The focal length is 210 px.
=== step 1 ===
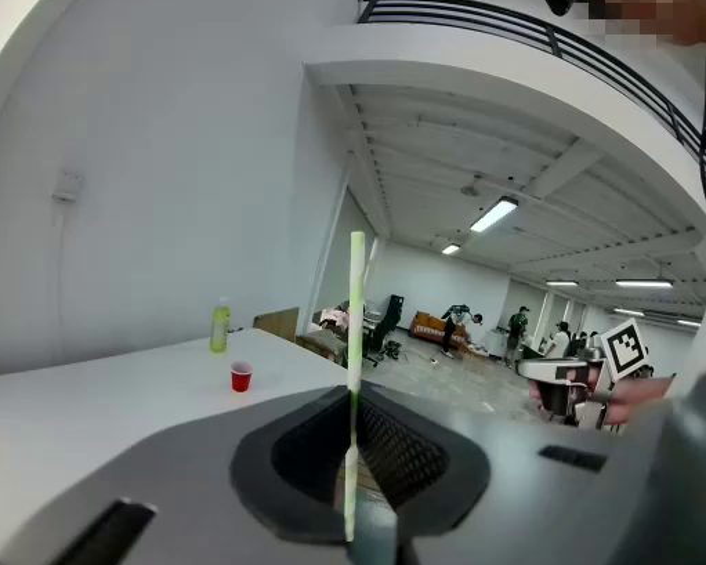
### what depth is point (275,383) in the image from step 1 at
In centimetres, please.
64 cm

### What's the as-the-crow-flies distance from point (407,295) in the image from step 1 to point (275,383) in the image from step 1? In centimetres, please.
494 cm

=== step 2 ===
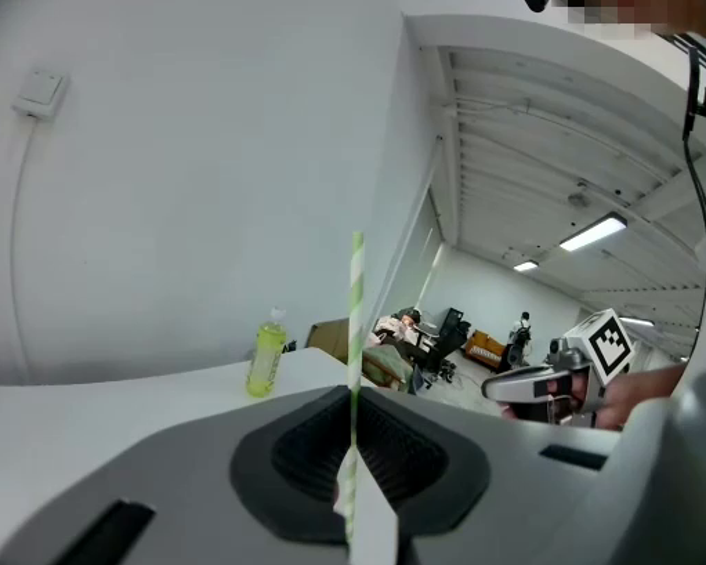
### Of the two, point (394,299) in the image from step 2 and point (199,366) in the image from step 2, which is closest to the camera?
Point (199,366) in the image from step 2

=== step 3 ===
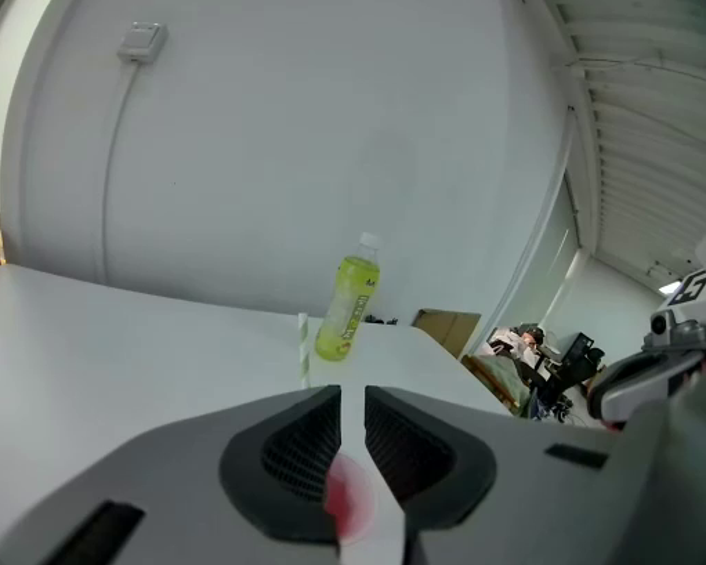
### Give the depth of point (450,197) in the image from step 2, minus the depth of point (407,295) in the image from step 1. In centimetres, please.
-265 cm

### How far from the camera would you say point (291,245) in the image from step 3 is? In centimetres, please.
51 cm

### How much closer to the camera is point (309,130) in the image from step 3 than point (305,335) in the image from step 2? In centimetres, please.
62 cm

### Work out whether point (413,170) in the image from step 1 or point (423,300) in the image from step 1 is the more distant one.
Point (423,300) in the image from step 1

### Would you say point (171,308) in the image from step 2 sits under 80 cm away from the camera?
Yep

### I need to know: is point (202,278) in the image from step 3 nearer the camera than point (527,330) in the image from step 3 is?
Yep

